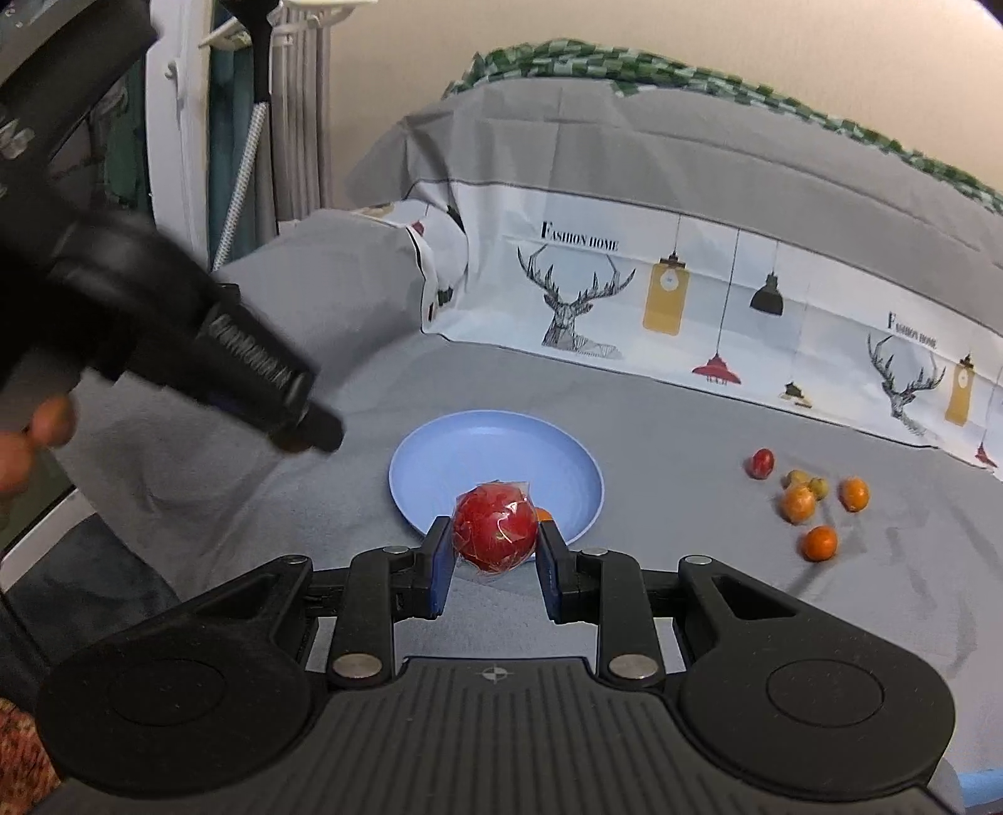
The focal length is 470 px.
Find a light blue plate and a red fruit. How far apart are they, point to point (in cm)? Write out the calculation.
Light blue plate: pixel (461, 451), depth ~ 47.5 cm
Red fruit: pixel (493, 519), depth ~ 13.0 cm
Difference across the image ~ 3.5 cm
Depth difference = 47.5 - 13.0 = 34.5 cm
Straight-line distance = sqrt(difference across the image**2 + depth difference**2) = sqrt(3.5**2 + 34.5**2) = 34.7 cm
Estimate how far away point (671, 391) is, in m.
0.615
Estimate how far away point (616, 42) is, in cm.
65.4
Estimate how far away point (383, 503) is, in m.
0.413
